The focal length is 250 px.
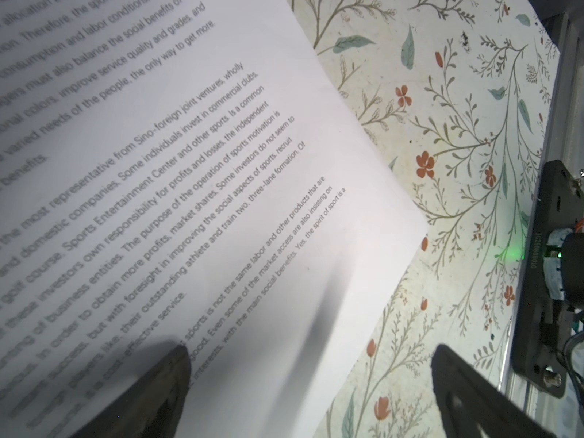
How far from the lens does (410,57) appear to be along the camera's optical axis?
0.545 ft

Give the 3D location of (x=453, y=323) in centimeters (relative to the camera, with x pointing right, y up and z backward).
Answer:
(11.1, -6.8, -16.1)

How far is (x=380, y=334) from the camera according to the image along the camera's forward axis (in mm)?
137

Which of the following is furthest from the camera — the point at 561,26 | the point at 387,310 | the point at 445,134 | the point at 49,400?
the point at 561,26

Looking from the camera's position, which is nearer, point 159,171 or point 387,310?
point 159,171

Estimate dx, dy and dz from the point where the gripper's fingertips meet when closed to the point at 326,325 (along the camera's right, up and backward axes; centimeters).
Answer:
(1.2, 0.0, -3.1)

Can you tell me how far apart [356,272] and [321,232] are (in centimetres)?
3.0

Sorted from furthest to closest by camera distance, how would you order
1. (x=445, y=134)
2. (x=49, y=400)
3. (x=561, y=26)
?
(x=561, y=26) → (x=445, y=134) → (x=49, y=400)

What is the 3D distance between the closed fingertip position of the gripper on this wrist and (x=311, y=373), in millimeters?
33

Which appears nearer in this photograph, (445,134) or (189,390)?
(189,390)

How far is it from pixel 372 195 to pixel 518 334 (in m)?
0.17

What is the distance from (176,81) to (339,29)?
0.326 feet

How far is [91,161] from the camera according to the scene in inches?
3.75

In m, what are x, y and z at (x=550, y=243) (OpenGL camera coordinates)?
(0.226, -0.020, -0.197)

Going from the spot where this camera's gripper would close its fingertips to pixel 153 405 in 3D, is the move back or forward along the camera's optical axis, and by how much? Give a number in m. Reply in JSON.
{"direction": "back", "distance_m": 0.018}

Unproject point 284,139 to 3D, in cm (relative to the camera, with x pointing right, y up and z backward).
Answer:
(-0.3, 3.8, -12.5)

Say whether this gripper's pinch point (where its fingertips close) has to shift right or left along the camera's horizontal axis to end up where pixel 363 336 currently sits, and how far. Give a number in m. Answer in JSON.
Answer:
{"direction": "right", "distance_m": 0.033}

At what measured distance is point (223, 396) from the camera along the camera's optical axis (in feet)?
0.34

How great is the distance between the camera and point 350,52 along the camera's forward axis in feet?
0.48

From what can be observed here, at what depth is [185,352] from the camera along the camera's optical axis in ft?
0.31

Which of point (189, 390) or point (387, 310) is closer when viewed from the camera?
point (189, 390)

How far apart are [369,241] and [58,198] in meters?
0.14

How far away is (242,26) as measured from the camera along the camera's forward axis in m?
0.12

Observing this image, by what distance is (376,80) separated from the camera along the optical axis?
0.15 metres

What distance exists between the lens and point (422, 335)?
150mm

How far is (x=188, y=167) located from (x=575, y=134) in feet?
1.35

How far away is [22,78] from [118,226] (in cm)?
5.4
